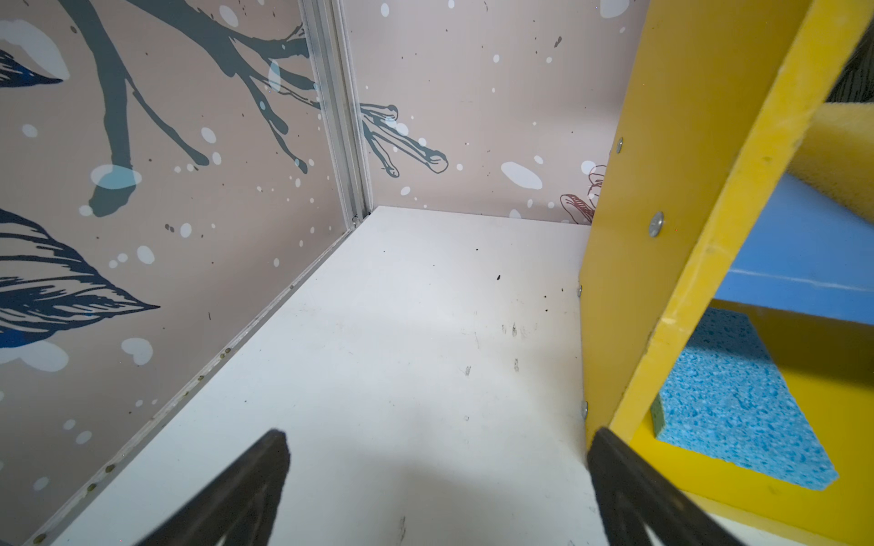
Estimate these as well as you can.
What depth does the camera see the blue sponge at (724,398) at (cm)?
Close to 18.9 centimetres.
